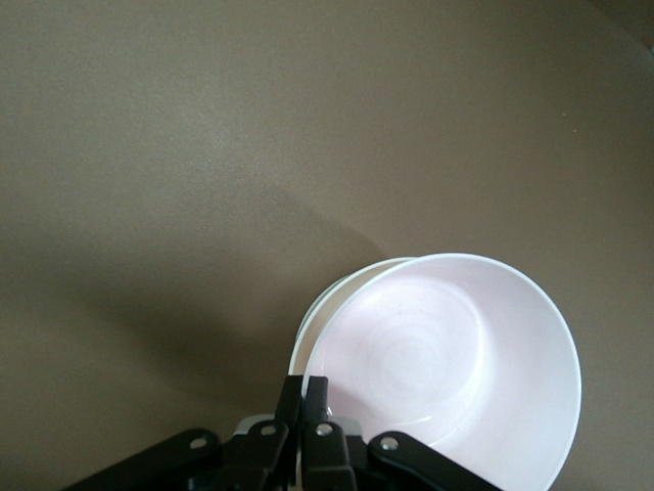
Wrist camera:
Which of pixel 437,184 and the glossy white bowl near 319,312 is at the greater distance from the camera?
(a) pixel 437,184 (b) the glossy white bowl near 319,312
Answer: a
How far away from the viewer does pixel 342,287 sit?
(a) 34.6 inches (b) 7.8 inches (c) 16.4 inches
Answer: b
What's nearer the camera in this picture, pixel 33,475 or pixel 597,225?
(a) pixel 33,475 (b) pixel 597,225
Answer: a
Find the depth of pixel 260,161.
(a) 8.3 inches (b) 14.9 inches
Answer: a
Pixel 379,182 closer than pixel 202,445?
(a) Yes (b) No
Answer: b
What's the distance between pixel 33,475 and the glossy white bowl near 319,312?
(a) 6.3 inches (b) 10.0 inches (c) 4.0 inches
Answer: a
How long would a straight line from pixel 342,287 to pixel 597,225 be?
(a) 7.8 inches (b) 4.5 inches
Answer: a
